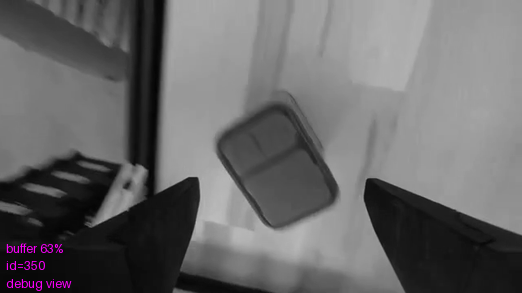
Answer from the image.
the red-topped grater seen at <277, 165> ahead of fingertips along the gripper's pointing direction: 2.9 cm
